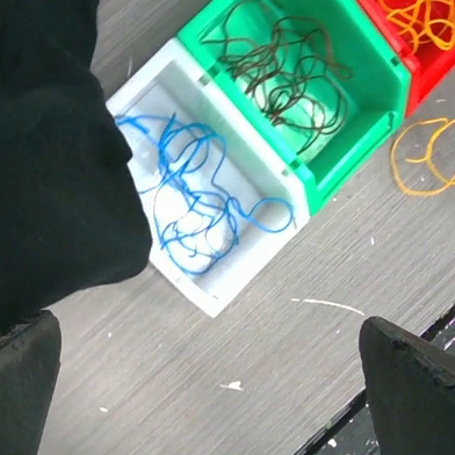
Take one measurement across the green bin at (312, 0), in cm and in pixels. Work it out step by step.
Real span ≈ 12.1 cm
Edges: (246, 118), (372, 23)
Span in pixels = sqrt((372 - 246)^2 + (118 - 23)^2) = 158 px
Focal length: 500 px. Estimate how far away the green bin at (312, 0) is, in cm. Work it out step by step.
Distance from the camera = focal length * real span / span in pixels = 500 * 12.1 / 158 = 38.3 cm
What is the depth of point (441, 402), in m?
0.093
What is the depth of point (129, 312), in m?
0.439
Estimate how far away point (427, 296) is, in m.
0.510
